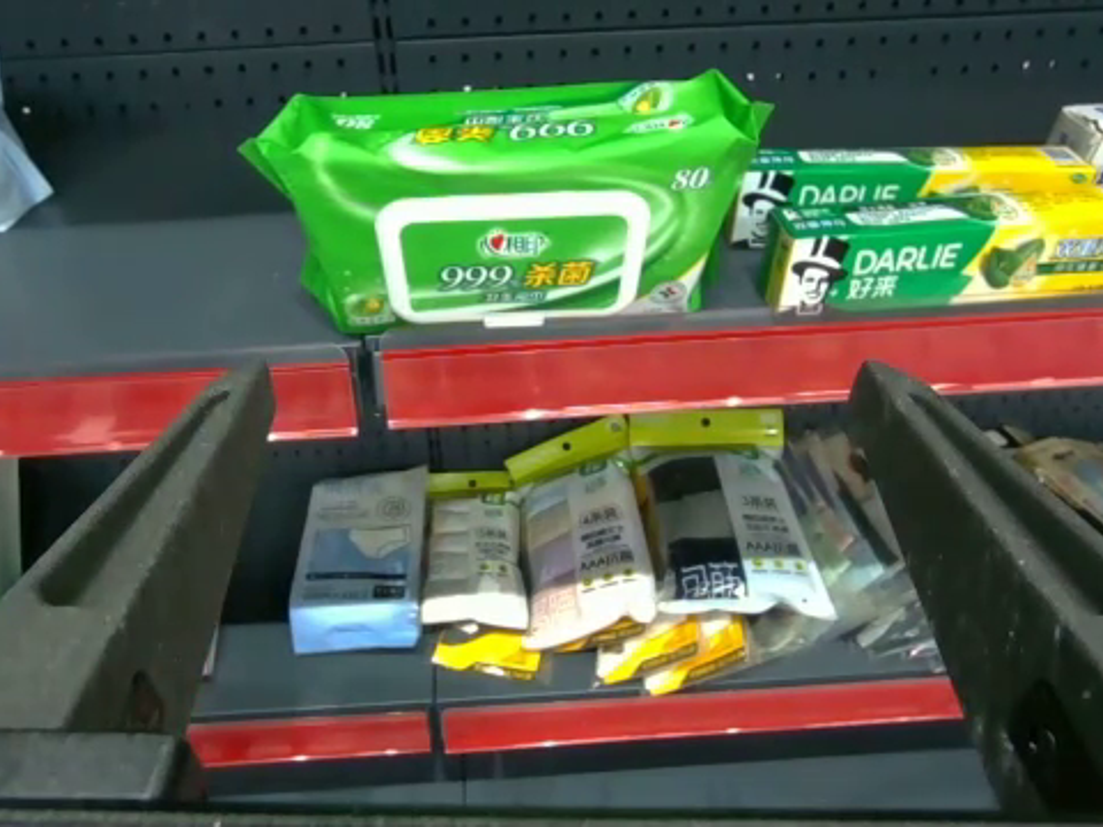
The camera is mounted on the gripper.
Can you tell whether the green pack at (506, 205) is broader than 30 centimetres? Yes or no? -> No.
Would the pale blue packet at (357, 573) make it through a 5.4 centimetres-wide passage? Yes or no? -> No.
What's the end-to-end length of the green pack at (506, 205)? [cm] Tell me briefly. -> Roughly 18.5 centimetres.
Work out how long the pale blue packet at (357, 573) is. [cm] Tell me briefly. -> Roughly 18.1 centimetres.
